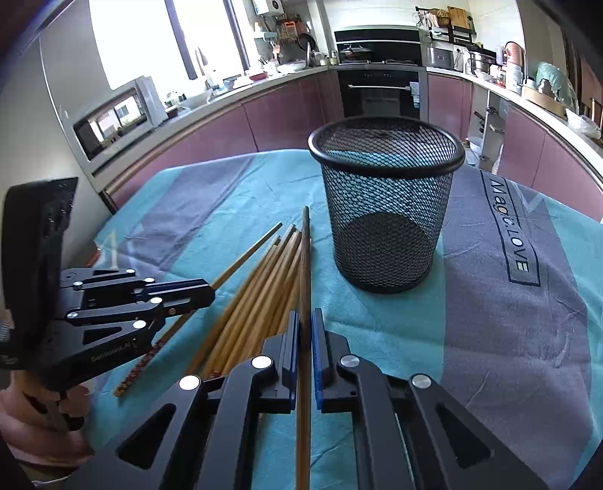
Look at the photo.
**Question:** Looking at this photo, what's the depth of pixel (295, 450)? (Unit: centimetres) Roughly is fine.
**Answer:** Roughly 10 centimetres from the viewpoint.

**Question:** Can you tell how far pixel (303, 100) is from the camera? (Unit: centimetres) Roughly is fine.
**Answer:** About 138 centimetres.

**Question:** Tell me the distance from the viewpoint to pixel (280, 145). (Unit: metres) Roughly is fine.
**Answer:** Roughly 1.22 metres.

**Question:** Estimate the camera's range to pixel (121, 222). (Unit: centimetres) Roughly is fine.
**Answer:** 33 centimetres, roughly.

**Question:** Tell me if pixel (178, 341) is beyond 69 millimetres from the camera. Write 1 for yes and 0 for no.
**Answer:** 1

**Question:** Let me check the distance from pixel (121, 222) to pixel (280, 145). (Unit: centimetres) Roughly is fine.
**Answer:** They're about 110 centimetres apart.

